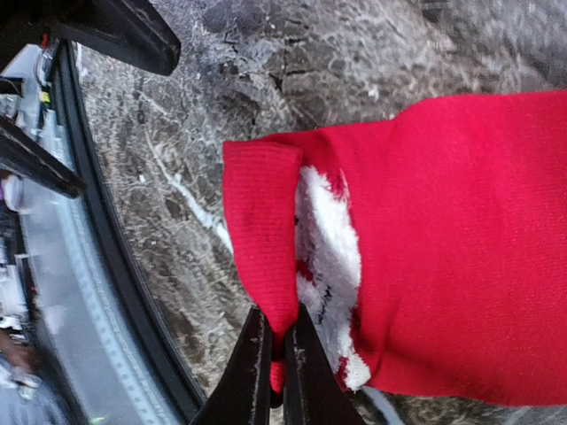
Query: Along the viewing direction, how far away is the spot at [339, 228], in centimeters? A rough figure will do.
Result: 8 cm
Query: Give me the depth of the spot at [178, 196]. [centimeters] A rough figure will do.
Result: 13 cm
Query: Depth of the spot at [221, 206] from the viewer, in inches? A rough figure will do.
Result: 4 in
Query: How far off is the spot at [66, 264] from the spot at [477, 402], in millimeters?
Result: 343 mm
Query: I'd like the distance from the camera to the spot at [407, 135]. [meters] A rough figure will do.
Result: 0.06 m
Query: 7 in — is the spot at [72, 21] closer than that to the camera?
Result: Yes
